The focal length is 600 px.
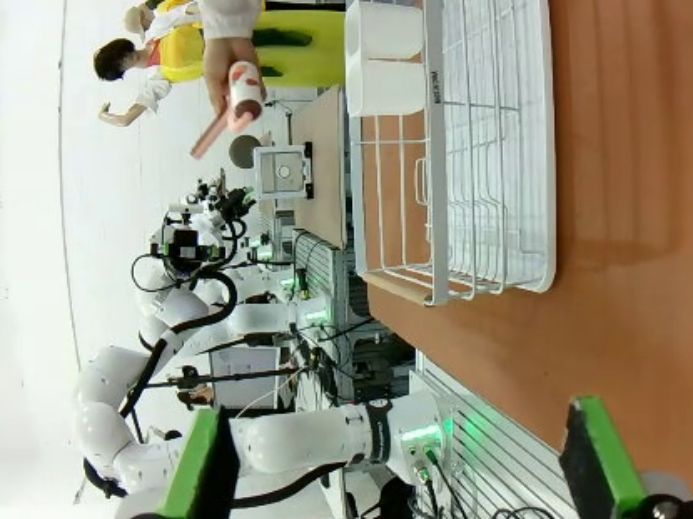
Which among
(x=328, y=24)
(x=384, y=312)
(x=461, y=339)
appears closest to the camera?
(x=461, y=339)

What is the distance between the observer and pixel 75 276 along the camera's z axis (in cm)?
406.7

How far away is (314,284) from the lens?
8.404 feet

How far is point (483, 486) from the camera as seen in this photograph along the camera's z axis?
1021 millimetres

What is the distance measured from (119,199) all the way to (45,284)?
2.712 feet

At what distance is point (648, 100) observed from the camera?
46.0 cm

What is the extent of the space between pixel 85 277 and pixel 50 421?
45.12 inches

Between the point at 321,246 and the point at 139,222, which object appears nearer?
the point at 321,246

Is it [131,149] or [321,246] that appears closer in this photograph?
[321,246]

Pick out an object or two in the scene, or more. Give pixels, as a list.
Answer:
- rack (451,104)

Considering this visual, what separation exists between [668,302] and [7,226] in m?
4.401

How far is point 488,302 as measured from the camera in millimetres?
818

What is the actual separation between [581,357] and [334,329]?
1.598 meters

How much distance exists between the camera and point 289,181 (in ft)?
8.721

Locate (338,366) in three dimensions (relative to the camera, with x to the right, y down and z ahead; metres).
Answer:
(-0.034, 0.392, 2.203)

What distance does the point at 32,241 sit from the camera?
396.1cm

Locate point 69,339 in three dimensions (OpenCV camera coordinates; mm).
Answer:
(-2038, 574, 4094)

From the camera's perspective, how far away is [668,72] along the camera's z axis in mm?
429
